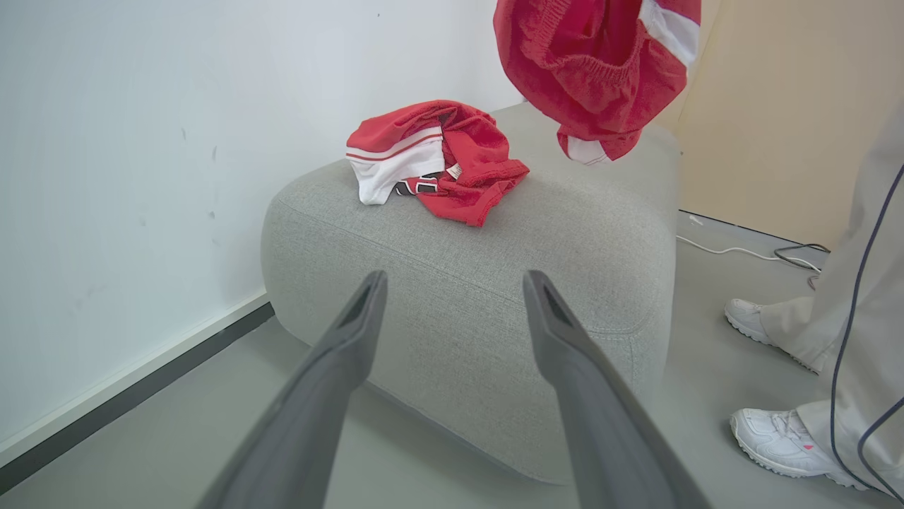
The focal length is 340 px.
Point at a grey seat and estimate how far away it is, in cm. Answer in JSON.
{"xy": [495, 282], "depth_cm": 36.1}
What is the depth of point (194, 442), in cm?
48.8
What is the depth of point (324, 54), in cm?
61.3
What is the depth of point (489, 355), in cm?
35.8
